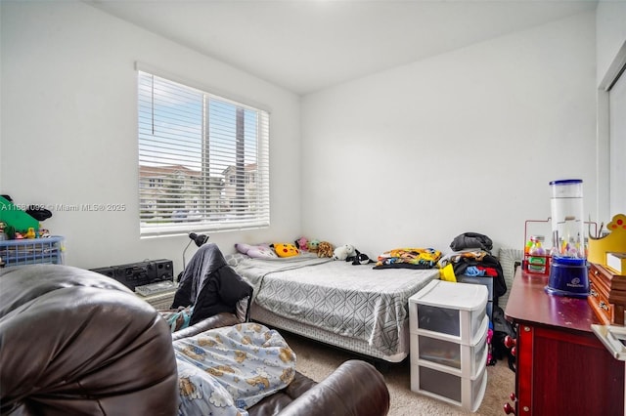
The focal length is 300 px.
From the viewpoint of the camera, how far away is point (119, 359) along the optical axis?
0.50 m

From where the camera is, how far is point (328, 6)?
228 centimetres

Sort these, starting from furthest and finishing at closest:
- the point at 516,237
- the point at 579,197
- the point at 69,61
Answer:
1. the point at 516,237
2. the point at 69,61
3. the point at 579,197

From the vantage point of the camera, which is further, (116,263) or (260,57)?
(260,57)

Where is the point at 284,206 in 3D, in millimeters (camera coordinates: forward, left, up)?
(3879, 371, 19)

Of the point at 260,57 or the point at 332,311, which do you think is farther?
the point at 260,57

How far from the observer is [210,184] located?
3104mm

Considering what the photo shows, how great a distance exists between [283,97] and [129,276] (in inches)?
107

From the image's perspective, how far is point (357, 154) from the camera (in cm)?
362

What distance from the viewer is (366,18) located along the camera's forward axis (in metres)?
2.42

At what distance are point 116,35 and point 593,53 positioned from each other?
3.74m

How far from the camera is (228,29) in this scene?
101 inches

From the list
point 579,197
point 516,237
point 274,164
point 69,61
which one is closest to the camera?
point 579,197

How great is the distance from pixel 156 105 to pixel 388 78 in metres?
2.40

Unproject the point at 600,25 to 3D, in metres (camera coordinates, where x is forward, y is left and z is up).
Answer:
(2.18, -2.07, 1.32)

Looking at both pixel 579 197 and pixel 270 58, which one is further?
pixel 270 58

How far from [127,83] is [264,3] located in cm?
127

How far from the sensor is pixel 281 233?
3.83m

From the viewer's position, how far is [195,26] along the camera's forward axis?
253 cm

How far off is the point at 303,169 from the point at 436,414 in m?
3.03

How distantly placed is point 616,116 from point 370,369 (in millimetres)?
2453

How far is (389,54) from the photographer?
9.88 ft

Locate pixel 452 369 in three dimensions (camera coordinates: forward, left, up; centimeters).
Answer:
(180, -83, -97)
